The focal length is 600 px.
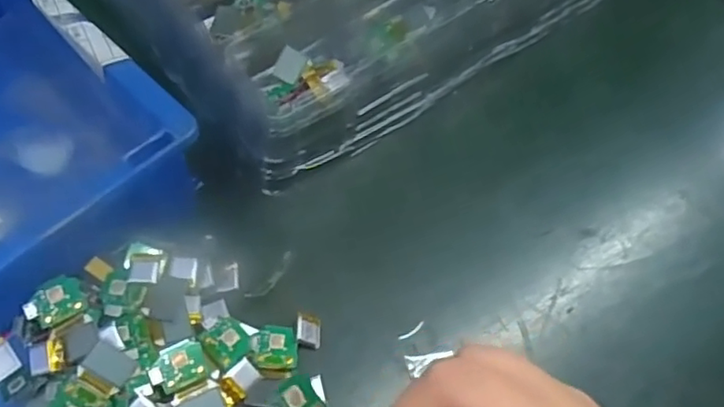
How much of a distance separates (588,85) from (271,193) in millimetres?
235

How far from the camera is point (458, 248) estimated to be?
1.164 ft

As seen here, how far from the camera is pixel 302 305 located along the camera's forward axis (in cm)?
32.2

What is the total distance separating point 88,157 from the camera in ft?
1.077

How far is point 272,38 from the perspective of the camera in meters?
0.352

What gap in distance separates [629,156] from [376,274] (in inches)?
7.50

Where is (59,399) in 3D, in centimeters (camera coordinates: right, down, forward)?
(-13.2, 8.6, 26.3)

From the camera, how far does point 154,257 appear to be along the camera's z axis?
0.996 ft

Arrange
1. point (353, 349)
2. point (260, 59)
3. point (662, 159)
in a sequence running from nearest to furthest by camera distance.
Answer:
point (353, 349)
point (260, 59)
point (662, 159)

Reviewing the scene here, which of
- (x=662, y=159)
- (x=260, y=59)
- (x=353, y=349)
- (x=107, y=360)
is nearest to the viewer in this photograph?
(x=107, y=360)

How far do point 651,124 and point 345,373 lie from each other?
271 millimetres

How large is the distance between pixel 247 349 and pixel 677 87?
1.118 ft

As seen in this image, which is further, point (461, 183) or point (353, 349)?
point (461, 183)

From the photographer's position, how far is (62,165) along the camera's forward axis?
326 mm

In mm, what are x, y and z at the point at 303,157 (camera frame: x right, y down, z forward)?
(-31, -25, 324)

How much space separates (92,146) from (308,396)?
20.2 cm

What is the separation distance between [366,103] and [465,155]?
9.2cm

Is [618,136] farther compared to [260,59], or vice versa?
[618,136]

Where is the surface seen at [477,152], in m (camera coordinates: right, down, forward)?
(0.075, -0.033, 0.392)

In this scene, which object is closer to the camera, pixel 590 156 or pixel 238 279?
pixel 238 279

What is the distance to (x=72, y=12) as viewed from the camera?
1.044ft

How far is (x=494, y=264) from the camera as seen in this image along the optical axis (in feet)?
1.144

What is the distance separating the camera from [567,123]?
0.410 meters
